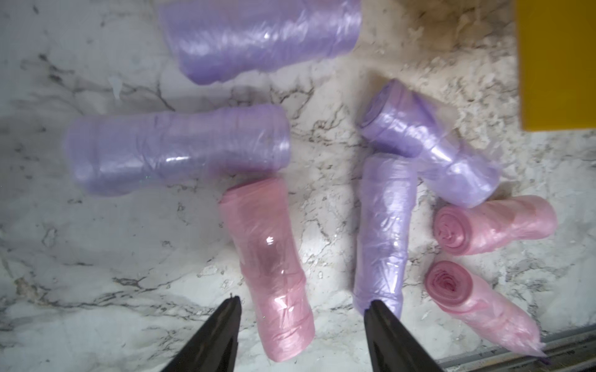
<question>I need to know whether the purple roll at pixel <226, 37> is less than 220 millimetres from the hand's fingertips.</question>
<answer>yep</answer>
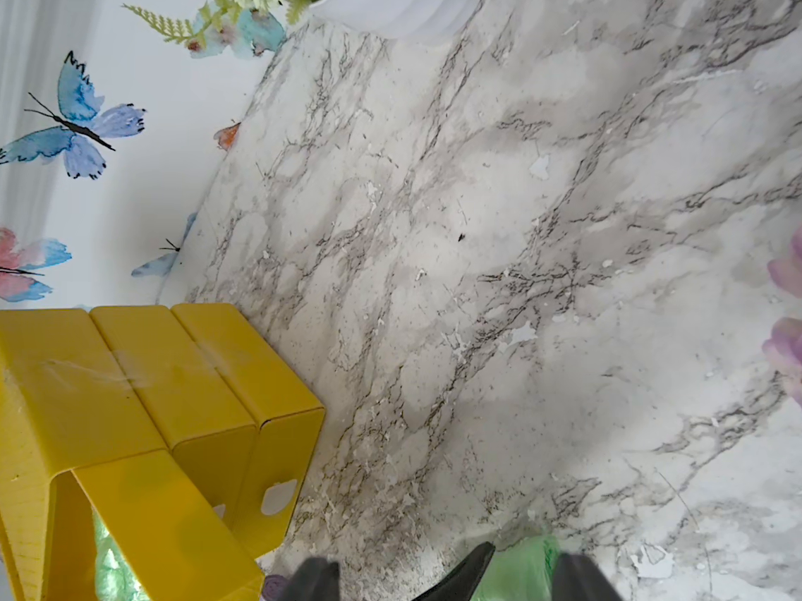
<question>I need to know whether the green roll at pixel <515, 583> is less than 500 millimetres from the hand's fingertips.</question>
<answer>yep</answer>
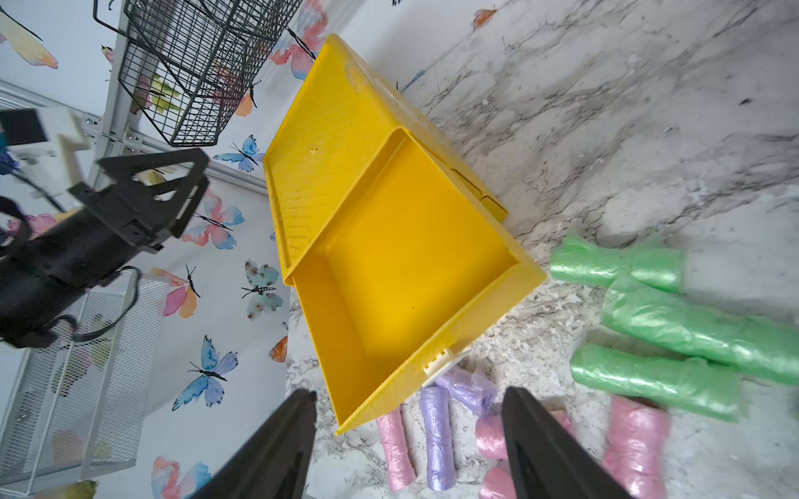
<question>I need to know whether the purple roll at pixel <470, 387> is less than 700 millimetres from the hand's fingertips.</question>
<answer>yep</answer>
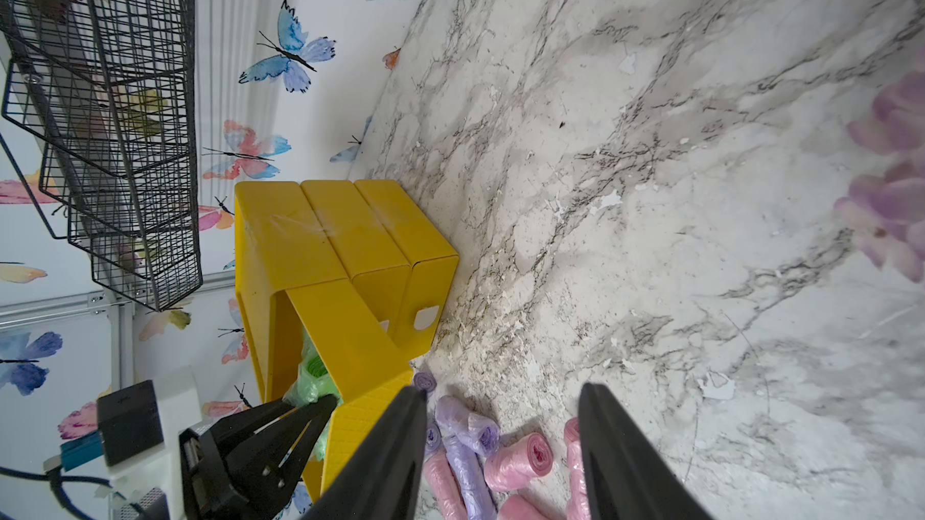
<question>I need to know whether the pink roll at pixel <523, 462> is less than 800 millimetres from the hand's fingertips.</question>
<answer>yep</answer>
